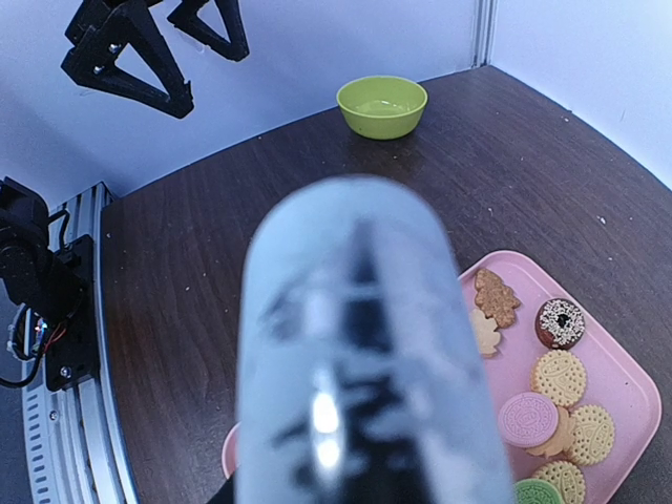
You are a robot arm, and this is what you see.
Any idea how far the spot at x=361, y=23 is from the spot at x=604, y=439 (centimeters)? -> 59.1
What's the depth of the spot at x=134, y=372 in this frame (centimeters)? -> 27.2
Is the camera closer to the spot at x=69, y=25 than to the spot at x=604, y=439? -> Yes.
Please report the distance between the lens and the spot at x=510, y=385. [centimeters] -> 23.7
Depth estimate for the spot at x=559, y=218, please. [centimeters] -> 33.6
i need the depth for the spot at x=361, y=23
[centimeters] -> 47.5
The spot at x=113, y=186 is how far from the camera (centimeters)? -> 47.2
